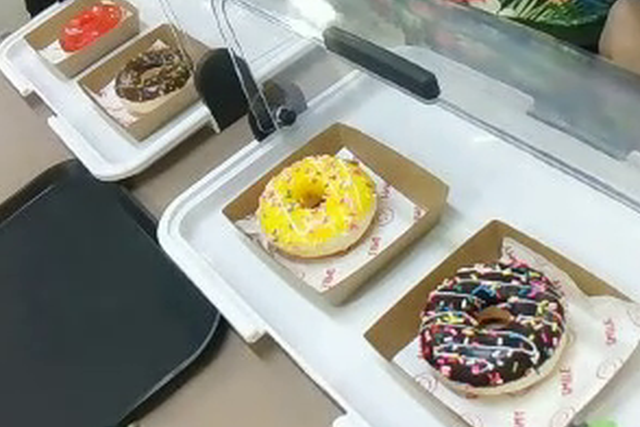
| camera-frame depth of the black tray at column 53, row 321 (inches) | 25.7 |
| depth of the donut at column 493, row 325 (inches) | 18.6 |
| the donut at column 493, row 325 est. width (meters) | 0.090 |
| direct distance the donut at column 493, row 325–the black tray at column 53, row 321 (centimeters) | 38.8 |
